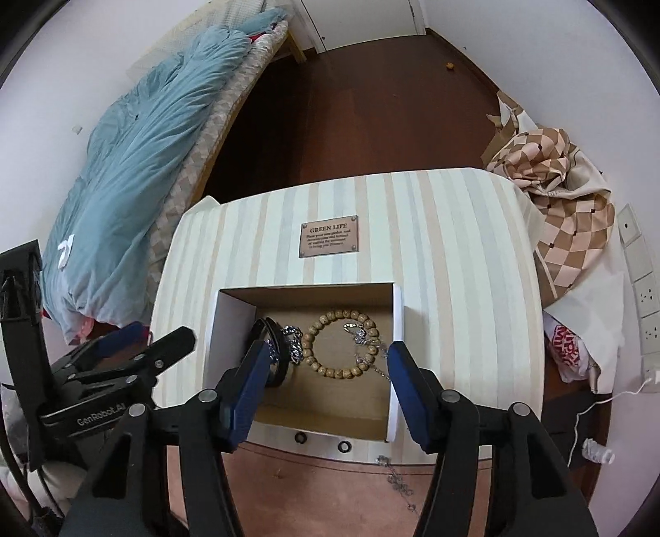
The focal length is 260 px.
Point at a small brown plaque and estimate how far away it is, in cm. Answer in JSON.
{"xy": [335, 236], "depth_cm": 30.3}
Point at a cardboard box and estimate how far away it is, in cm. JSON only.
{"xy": [361, 407], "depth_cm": 22.8}
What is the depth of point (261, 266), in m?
0.326
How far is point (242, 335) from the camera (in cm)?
27.4
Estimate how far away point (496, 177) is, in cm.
25.6
